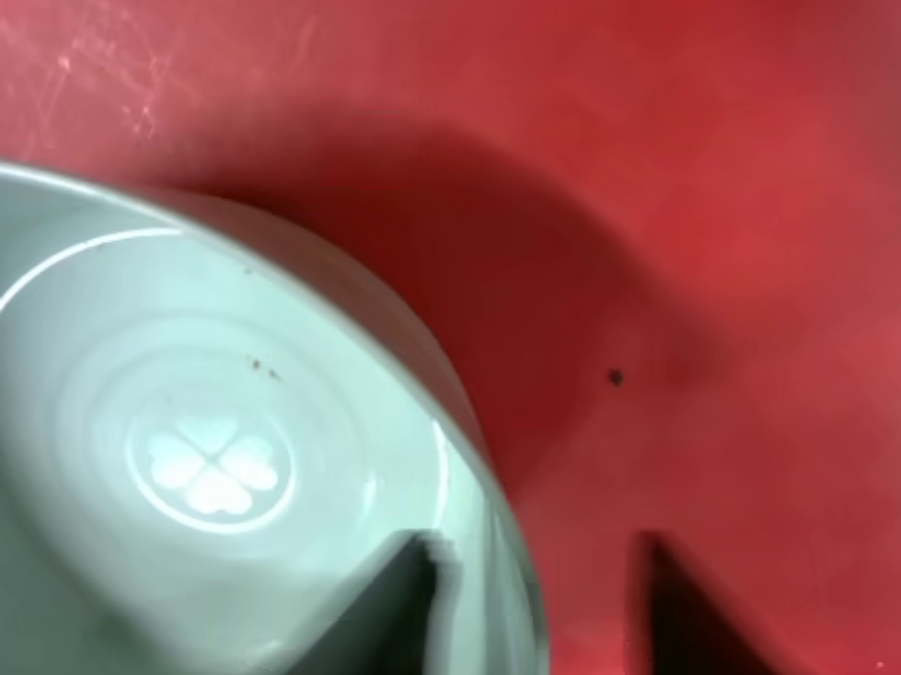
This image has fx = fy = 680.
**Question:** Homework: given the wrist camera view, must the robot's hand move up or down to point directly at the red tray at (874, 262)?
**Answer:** Up

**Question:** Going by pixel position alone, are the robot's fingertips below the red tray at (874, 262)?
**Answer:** Yes

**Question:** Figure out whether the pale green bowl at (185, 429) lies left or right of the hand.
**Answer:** Left

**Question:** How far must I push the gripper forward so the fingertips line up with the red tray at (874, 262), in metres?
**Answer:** 0.037m

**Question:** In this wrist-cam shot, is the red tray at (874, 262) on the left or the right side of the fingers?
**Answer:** Right

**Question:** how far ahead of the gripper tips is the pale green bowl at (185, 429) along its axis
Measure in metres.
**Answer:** 0.030m

